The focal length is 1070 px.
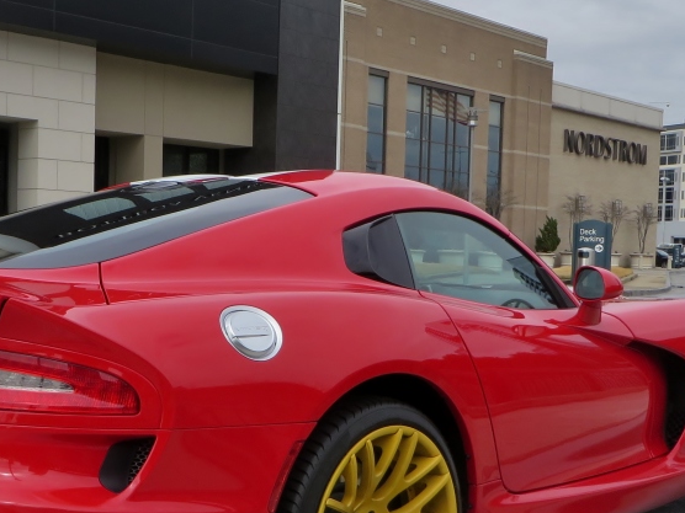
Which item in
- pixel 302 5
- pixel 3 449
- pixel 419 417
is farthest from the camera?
pixel 302 5

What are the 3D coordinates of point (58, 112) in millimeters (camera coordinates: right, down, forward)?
(-6023, -3057, 22486)

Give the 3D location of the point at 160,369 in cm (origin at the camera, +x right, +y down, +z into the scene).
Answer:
(-41, 25, 238)

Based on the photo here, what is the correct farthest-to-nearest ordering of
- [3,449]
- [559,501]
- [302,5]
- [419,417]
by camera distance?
[302,5] > [559,501] > [419,417] > [3,449]

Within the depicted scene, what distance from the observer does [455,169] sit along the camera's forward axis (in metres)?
50.4

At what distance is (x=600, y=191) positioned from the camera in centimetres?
6683

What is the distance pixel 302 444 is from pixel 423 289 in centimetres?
79

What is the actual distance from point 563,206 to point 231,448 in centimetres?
6197

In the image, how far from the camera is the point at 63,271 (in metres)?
2.58

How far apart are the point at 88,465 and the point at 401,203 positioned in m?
1.48

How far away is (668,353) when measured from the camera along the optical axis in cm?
419

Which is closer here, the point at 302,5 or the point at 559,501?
the point at 559,501

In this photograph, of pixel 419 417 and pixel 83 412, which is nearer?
pixel 83 412

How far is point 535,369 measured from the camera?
135 inches

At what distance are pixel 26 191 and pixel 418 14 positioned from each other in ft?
91.2

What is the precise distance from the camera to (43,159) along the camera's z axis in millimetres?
22254

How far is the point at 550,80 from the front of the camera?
56.5 m

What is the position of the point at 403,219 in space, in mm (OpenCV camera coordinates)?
(191, -117, 3414)

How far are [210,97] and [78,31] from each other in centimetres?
521

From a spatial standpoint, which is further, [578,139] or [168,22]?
[578,139]

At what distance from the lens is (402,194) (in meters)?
3.47

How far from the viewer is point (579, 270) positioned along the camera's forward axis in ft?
12.4

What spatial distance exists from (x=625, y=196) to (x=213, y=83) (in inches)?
1904
